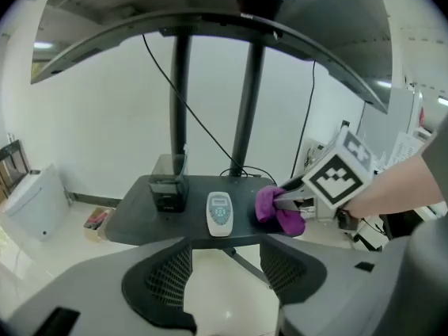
Looking at the remote, how wide is it? Roughly is fine.
Answer:
0.06 m
